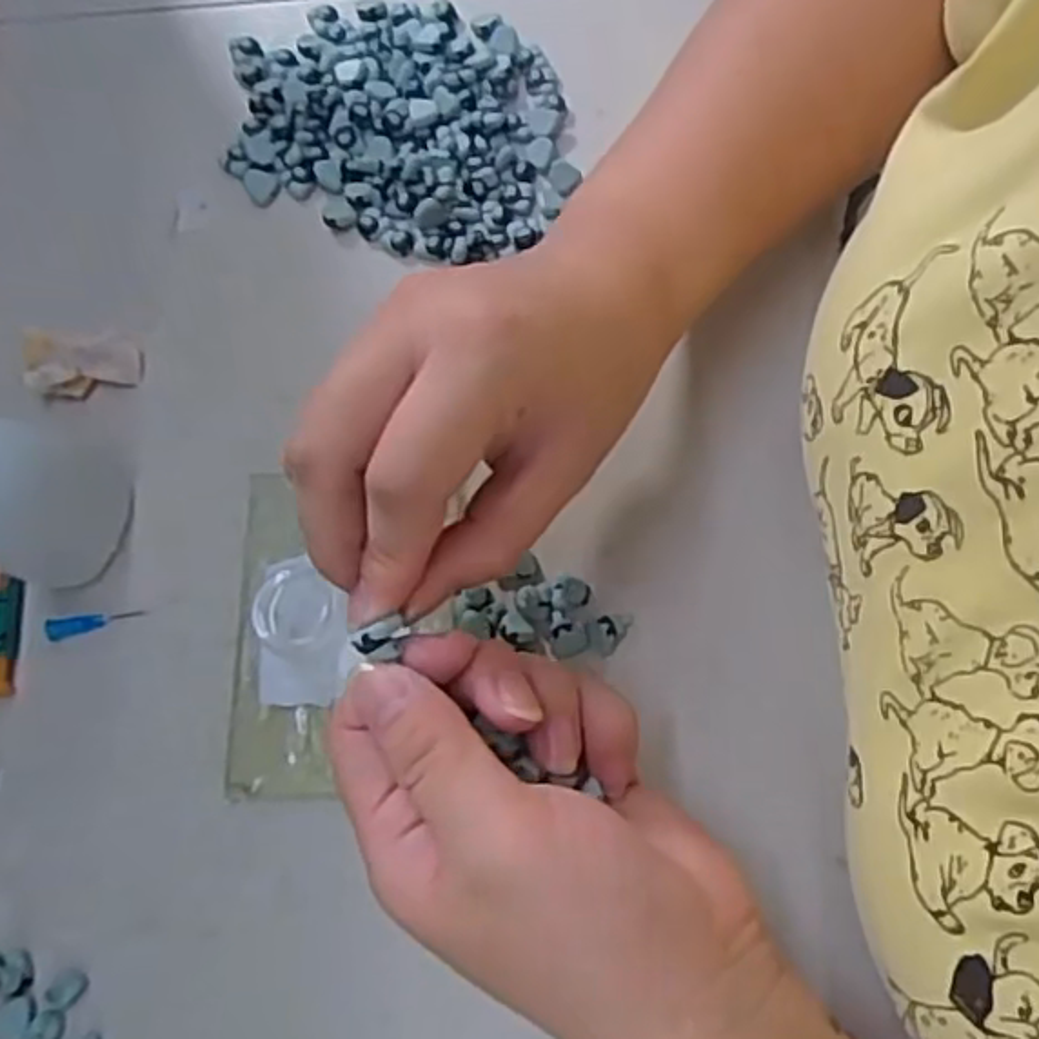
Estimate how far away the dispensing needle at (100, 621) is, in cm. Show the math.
Edge pixels: (43, 628), (147, 614)
Actual size ≈ 3.4 cm
Apparent size = √((147 − 43)² + (628 − 614)²) = 105 px
Focal length ≈ 1010 px
Depth = focal length × actual size / apparent size = 1010 × 3.4 / 105 = 32.7 cm
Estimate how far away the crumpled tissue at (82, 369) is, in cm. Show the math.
Edge pixels: (23, 365), (144, 365)
Actual size ≈ 4.3 cm
Apparent size = 144 − 23 = 121 px
Depth = focal length × actual size / apparent size = 1010 × 4.3 / 121 = 35.9 cm
